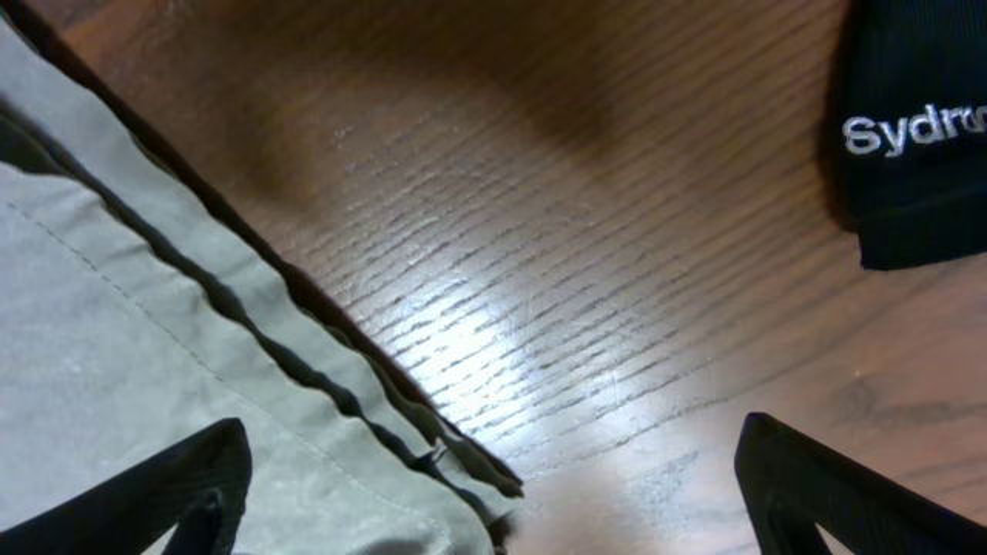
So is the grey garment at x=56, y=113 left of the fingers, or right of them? left
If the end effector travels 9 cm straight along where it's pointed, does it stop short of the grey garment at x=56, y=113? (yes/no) no
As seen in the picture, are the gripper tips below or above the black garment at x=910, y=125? below
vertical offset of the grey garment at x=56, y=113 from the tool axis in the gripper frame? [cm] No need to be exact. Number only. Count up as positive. +6
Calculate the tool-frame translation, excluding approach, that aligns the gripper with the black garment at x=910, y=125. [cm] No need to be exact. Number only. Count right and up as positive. [+10, +5]
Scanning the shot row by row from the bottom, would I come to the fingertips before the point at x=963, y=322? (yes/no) yes
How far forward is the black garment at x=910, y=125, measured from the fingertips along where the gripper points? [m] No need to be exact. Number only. 0.05
